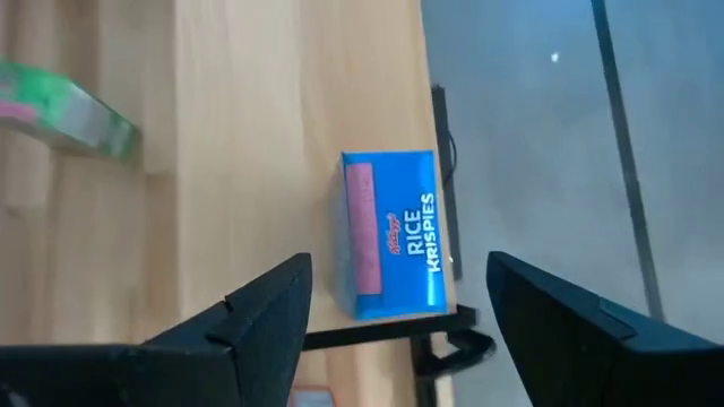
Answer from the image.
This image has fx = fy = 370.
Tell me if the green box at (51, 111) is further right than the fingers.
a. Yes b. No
b. No
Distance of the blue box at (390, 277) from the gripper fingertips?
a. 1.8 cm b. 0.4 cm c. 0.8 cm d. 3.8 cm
d. 3.8 cm
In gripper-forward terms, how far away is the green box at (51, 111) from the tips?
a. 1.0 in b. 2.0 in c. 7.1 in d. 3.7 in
c. 7.1 in
